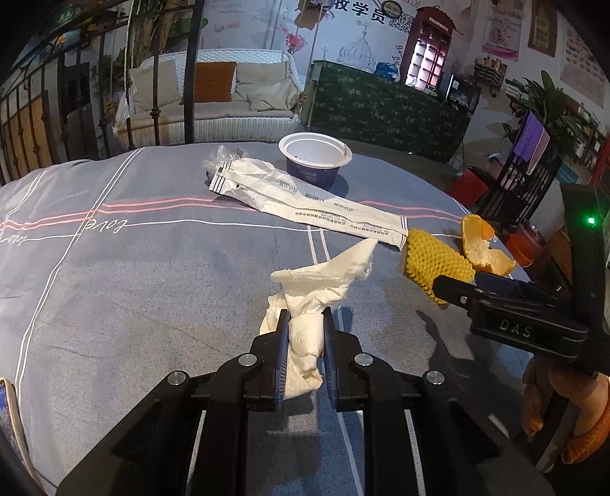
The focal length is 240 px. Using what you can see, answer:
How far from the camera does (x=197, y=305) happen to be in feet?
0.539

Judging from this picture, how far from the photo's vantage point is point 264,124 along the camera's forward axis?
1086 mm

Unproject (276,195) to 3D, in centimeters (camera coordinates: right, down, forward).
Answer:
(-3.5, -7.2, 26.5)

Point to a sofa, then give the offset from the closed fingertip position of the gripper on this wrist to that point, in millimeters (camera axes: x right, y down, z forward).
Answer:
(214,92), offset (-638, -1166, 1094)

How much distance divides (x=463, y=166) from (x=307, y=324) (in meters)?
3.026

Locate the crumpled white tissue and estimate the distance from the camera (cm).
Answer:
(317, 290), 12.3 cm

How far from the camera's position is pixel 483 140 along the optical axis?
1862mm

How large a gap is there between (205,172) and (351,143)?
79.25 inches

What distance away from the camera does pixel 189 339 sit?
144mm

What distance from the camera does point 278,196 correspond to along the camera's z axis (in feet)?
0.871

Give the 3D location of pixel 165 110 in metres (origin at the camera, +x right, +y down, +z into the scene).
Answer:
(-0.885, -0.916, 1.055)

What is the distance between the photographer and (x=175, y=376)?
6.2 cm

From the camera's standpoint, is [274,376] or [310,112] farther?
[310,112]

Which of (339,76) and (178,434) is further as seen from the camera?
(339,76)

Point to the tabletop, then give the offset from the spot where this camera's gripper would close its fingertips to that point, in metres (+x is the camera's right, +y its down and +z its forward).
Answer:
(114, 286), offset (-0.169, -0.008, 0.024)

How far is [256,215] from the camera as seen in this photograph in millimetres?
250

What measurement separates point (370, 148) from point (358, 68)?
1.011m

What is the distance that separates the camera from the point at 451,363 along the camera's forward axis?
0.163m

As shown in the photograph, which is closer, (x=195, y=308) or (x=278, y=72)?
(x=195, y=308)

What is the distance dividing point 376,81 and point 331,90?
457mm
